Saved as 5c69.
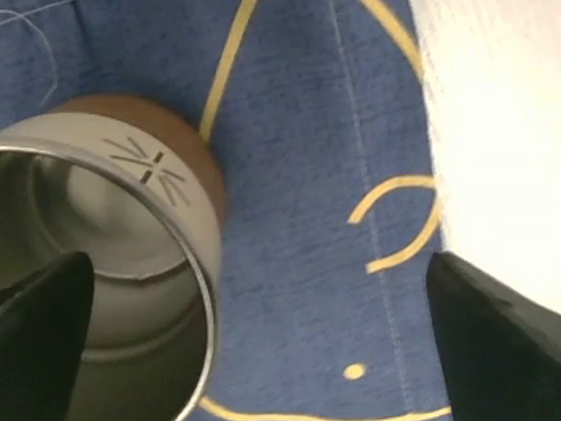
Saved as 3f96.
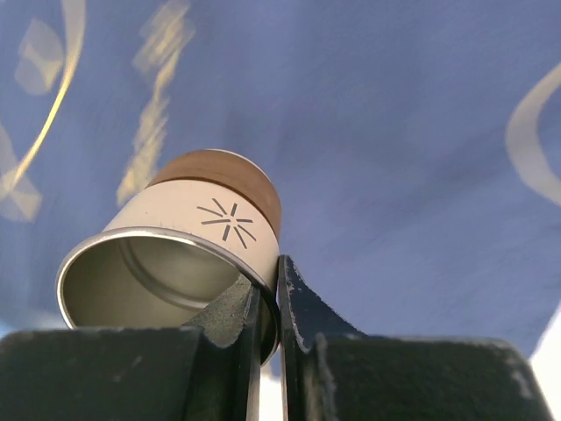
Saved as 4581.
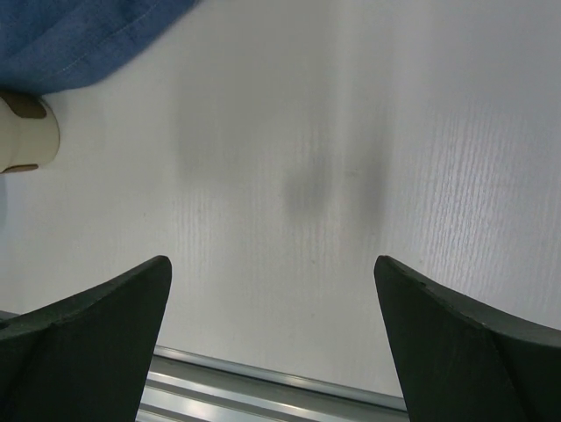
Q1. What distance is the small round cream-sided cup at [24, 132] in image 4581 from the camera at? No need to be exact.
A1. Approximately 27 cm.

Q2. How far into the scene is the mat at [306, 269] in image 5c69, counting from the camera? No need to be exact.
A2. Approximately 21 cm.

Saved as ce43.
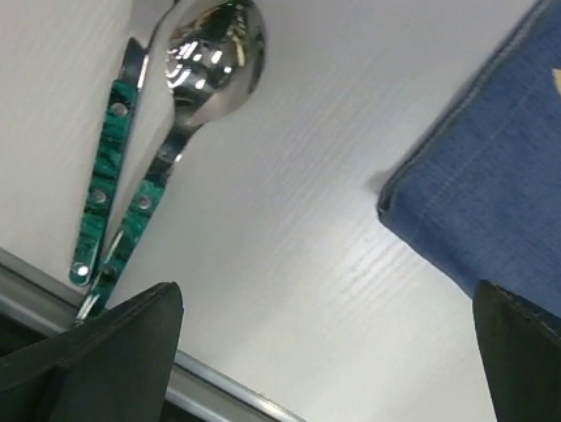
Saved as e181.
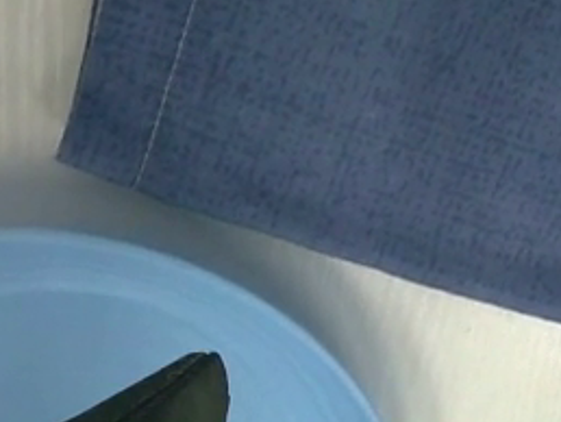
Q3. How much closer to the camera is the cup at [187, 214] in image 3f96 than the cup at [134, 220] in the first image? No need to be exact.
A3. 9 cm.

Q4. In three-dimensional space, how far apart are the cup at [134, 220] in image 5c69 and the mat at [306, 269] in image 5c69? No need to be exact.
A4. Approximately 6 cm.

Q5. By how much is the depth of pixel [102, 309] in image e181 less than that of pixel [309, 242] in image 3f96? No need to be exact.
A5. 4 cm.

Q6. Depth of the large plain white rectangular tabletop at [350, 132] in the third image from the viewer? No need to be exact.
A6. Approximately 23 cm.

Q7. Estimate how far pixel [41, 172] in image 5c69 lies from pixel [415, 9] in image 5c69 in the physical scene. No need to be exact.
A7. Approximately 13 cm.

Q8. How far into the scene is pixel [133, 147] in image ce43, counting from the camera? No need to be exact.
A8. Approximately 26 cm.

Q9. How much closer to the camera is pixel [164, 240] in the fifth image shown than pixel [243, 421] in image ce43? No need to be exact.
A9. 8 cm.

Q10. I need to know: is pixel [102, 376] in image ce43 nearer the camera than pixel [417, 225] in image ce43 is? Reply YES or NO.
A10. YES.

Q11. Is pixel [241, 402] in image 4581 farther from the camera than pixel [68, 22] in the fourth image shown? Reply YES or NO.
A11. YES.

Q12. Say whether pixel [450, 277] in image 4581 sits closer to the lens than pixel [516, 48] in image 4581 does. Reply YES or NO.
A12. NO.

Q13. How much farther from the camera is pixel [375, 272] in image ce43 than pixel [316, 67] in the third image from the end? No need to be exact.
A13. 5 cm.

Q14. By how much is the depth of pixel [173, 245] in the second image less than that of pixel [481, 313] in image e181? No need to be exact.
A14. 10 cm.

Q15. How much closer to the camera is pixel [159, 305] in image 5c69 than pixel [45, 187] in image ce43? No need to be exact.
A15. 7 cm.

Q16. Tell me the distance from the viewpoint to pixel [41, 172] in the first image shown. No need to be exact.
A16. Approximately 20 cm.

